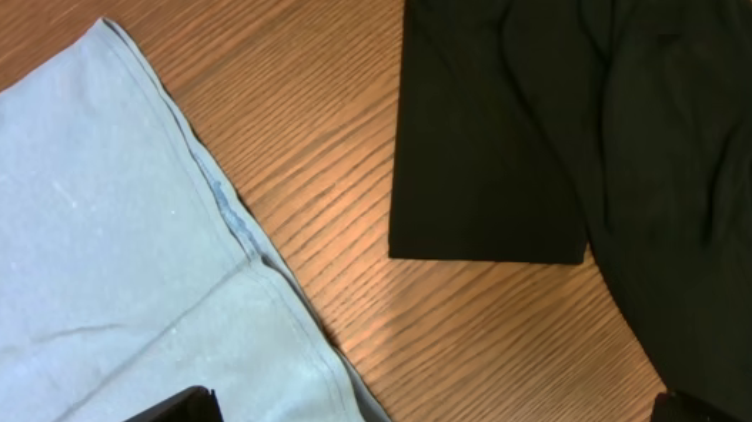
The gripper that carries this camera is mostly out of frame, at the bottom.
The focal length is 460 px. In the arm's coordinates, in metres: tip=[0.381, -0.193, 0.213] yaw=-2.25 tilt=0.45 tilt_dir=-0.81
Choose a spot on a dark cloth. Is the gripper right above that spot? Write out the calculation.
Dark cloth: pixel (617, 121)
Where the gripper would land: (415, 298)
Offset right in the image ≈ 0.138 m
Offset up in the image ≈ 0.123 m
Image right, in the arm's axes = (cos(yaw), sin(yaw)) = (cos(-2.25), sin(-2.25)) = (-0.628, -0.778)
Image up, in the arm's axes = (-sin(yaw), cos(yaw)) = (0.778, -0.628)
Move = offset right × image right + offset up × image up = 0.138 × (-0.628, -0.778) + 0.123 × (0.778, -0.628) = (0.009, -0.185) m
Goal = tip + move = (0.381, -0.193) + (0.009, -0.185) = (0.390, -0.378) m
Length of the move = √(0.009² + (-0.185)²) = 0.185 m
Lined up (within 0.02 m)? 0.185 ≥ 0.02, so no
